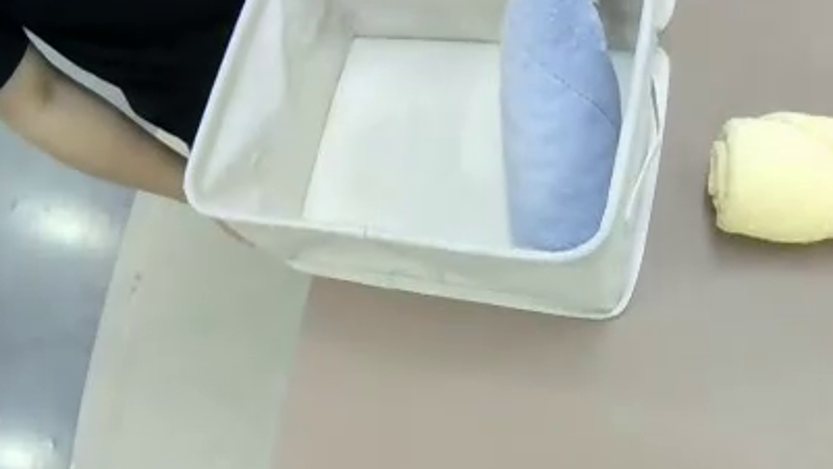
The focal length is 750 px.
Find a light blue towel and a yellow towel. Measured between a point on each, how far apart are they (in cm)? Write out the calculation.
Light blue towel: at (559, 79), depth ≈ 42.8 cm
Yellow towel: at (794, 179), depth ≈ 44.7 cm
Gap across the image ≈ 16.0 cm
Depth gap = 44.7 − 42.8 = 1.9 cm
Distance = √(gap across the image² + depth gap²) = √(16.0² + 1.9²) = 16.1 cm
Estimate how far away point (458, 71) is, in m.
0.59
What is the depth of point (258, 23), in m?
0.49
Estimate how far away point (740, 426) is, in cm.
49.1
